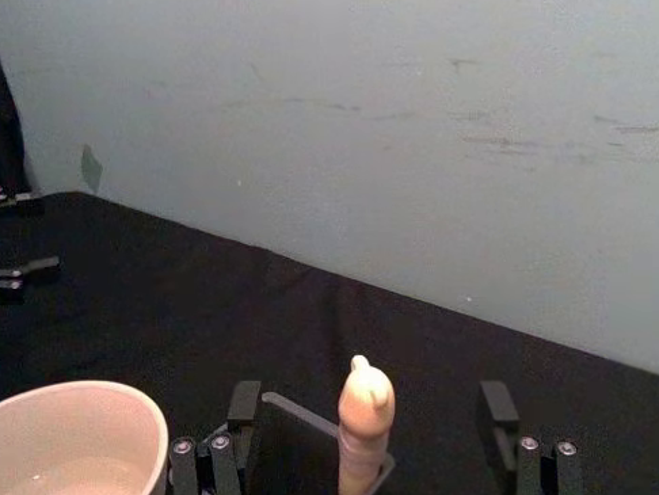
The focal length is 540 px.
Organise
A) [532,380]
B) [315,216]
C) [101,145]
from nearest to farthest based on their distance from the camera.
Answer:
[532,380], [315,216], [101,145]

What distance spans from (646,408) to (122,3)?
659 mm

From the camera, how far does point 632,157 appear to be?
350mm

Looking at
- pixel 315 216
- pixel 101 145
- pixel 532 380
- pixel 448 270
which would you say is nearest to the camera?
pixel 532 380

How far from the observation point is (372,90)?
0.46 meters

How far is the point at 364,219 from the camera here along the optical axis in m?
0.52

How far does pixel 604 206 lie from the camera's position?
0.37 meters

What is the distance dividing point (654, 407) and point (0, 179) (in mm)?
1009

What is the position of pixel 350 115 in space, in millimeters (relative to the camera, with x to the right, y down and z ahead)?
(19, -120, 481)

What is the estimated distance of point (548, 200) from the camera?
1.303 feet

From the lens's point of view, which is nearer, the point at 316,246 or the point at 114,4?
the point at 316,246

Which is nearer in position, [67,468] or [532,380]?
[67,468]

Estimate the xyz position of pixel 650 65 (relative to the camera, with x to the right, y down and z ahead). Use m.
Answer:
(0.201, -0.114, 0.322)

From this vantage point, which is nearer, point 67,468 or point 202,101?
point 67,468

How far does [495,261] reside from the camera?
0.45 meters

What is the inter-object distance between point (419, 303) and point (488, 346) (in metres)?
0.09

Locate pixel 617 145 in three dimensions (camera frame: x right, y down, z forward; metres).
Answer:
(0.195, -0.069, 0.352)

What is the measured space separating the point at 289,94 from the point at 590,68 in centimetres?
27.5

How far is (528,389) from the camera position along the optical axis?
0.38 metres

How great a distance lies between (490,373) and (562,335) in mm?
82

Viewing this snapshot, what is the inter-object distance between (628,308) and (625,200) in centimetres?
8.5

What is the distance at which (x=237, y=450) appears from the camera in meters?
0.14

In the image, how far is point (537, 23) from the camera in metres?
0.35
